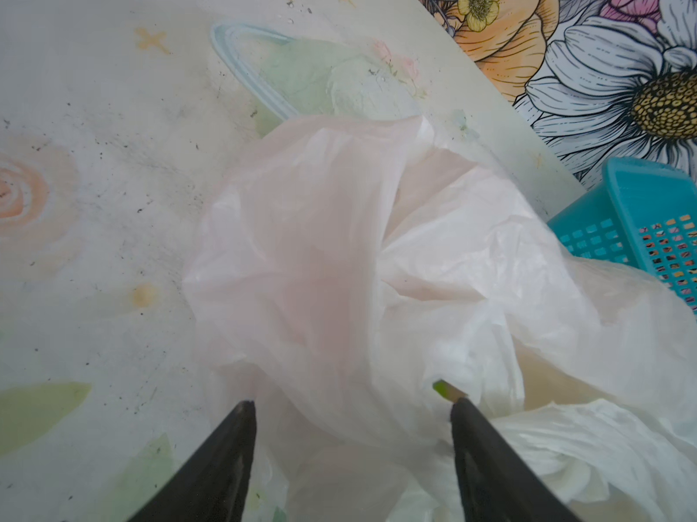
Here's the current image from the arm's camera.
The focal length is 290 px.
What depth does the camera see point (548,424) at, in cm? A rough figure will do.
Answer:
11 centimeters.
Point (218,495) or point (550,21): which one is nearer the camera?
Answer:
Point (218,495).
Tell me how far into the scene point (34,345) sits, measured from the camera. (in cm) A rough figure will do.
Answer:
14 centimeters.
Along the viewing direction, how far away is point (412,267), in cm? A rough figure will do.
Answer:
10 centimeters.
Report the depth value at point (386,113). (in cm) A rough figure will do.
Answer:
30 centimeters.
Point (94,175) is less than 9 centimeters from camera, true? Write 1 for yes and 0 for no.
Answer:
0
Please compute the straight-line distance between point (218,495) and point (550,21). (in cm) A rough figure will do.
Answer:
54 centimeters.
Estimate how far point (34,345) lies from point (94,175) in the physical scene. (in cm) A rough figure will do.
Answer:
9 centimeters.
